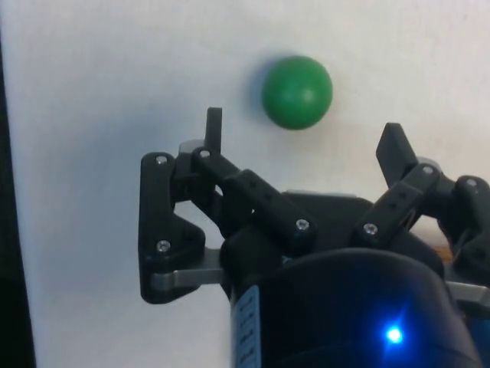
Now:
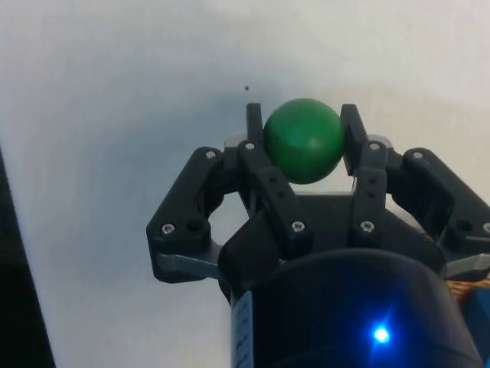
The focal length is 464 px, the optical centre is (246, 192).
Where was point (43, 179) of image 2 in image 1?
[53, 176]
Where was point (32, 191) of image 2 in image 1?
[40, 188]
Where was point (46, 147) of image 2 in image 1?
[61, 142]
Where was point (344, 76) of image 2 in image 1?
[371, 88]
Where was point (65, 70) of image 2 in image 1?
[92, 64]
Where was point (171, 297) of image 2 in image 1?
[171, 307]
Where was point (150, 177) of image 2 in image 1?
hidden
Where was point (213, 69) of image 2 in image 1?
[244, 73]
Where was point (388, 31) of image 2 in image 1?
[418, 47]
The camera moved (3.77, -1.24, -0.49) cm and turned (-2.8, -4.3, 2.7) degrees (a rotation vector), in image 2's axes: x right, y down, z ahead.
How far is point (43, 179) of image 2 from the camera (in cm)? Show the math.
Same point in image 1: (53, 176)
Lens distortion: small
With the camera's turn undone = (53, 176) rotated by (2.8, 4.3, -2.7) degrees = (91, 162)
Parallax in x = 91 − 43 = 48 px
Pixels from centre = 91 − 246 = -155 px
Depth = (focal length × move right − pixels from centre × move ahead) ÷ parallax = (464 × 3.77 − (-155) × (-0.49)) ÷ 48 = (1749.28 − 75.95) ÷ 48 = 1673.33 ÷ 48 = 34.9 cm
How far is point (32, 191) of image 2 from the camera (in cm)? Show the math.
Same point in image 1: (40, 188)
Lens distortion: small
With the camera's turn undone = (40, 188) rotated by (2.8, 4.3, -2.7) degrees = (80, 174)
Parallax in x = 80 − 32 = 48 px
Pixels from centre = 80 − 246 = -166 px
Depth = (focal length × move right − pixels from centre × move ahead) ÷ parallax = (464 × 3.77 − (-166) × (-0.49)) ÷ 48 = (1749.28 − 81.34) ÷ 48 = 1667.94 ÷ 48 = 34.7 cm
